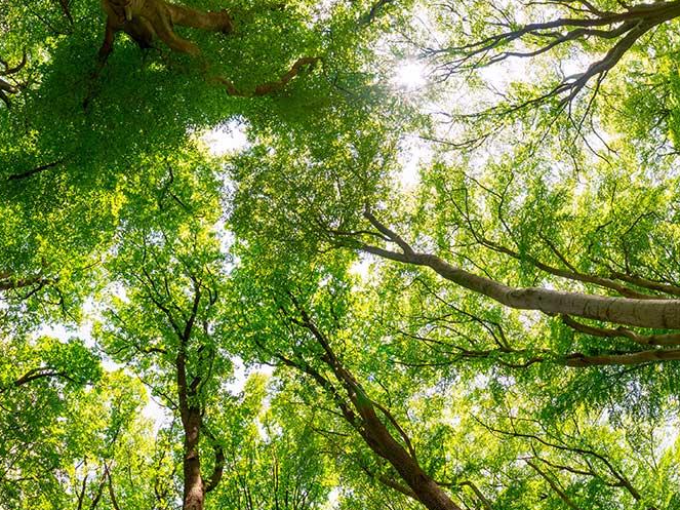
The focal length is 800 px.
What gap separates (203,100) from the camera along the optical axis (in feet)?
23.6

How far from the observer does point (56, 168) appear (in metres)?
7.38

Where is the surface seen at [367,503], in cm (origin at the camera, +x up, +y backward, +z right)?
(-285, -947, 28)

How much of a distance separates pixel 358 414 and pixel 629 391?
2429 millimetres

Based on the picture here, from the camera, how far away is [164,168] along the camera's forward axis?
8.73 meters

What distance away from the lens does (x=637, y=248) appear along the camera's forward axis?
7839 mm

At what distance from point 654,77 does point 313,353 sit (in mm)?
4108

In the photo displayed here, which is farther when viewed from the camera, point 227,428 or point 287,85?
point 227,428

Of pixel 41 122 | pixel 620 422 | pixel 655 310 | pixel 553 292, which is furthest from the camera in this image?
pixel 620 422

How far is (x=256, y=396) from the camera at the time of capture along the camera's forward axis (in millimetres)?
9984

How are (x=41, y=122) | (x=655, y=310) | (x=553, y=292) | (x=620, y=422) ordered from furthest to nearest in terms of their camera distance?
(x=620, y=422) > (x=41, y=122) > (x=553, y=292) > (x=655, y=310)

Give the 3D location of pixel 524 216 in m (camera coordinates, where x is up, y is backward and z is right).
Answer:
(0.40, -8.36, 1.81)

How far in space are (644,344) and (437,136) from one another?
2.97m

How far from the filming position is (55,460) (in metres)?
8.37

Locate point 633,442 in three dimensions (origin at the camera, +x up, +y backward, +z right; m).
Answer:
(-2.20, -10.18, 3.39)

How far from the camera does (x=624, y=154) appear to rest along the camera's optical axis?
30.4ft

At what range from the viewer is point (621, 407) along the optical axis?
26.2 feet

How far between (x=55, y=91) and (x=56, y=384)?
3980mm

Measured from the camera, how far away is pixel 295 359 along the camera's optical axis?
8.44 m

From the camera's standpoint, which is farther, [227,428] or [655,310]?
[227,428]

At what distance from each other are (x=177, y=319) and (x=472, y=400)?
3.84 m

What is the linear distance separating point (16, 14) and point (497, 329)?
5.69 metres

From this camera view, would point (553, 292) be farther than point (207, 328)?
No
